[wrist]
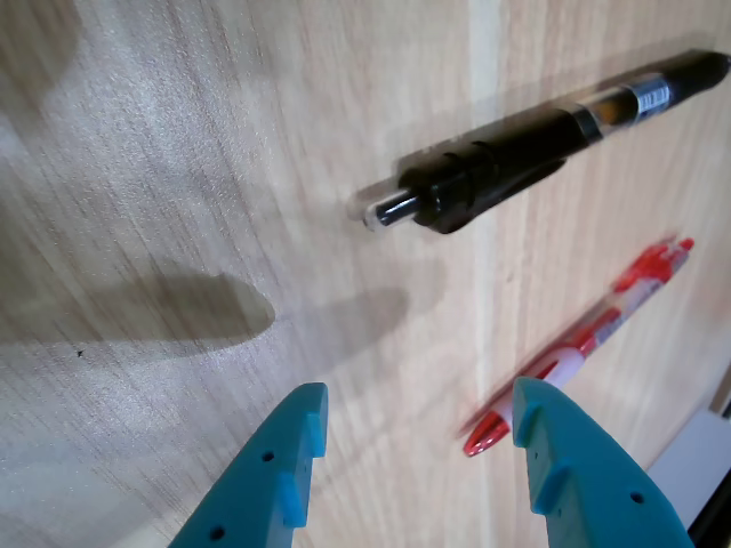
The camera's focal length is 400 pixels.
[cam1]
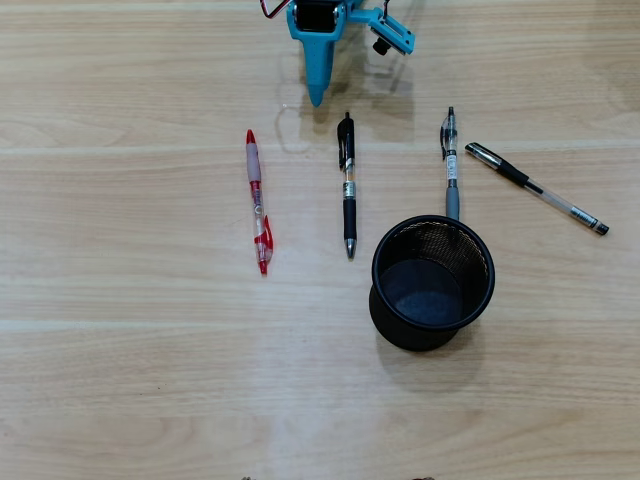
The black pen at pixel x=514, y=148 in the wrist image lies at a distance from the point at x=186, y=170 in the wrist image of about 10.1cm.
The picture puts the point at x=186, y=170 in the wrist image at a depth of 9.6cm.
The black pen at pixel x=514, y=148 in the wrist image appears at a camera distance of 12.8cm.
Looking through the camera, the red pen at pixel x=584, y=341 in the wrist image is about 23.2cm away.
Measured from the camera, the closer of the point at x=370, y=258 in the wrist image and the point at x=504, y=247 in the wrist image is the point at x=370, y=258 in the wrist image.
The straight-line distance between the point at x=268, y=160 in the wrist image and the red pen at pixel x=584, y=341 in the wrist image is 21.6cm.
